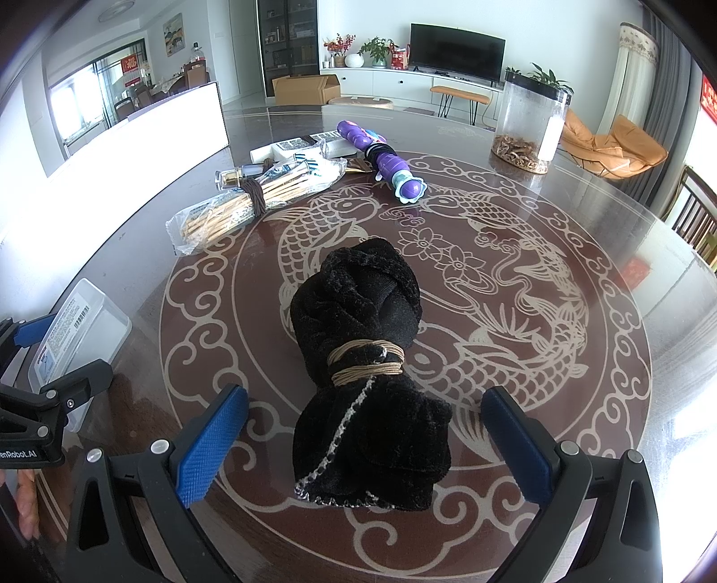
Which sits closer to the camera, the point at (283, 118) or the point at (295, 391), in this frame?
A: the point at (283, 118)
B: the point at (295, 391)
B
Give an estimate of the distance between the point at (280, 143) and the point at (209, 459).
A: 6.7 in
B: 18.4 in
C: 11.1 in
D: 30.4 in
C
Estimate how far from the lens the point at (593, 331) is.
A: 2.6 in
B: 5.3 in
B
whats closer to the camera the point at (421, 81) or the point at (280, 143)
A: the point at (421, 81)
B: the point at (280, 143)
B
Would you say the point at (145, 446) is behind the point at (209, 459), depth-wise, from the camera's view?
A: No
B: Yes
B
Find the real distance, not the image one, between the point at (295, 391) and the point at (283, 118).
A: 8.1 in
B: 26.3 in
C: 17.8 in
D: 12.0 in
C
